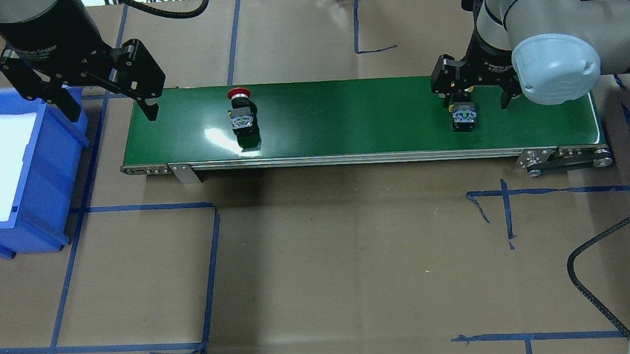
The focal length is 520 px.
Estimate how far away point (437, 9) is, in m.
1.048
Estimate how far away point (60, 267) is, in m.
0.866
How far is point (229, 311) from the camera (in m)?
0.819
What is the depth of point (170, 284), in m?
0.840
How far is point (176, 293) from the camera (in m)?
0.834
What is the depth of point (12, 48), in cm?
45.7
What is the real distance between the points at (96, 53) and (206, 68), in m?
0.551
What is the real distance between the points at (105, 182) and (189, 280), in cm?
25.7
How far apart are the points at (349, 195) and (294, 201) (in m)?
0.095
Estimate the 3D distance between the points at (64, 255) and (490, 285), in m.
0.704
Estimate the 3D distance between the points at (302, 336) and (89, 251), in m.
0.391
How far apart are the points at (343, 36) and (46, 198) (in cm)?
61.1
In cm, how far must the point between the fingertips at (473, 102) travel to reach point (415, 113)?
9.9
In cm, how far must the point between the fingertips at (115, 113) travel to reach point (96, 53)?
11.1
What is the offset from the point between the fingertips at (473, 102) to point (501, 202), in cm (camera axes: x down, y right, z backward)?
15.9, 5.8, -4.6
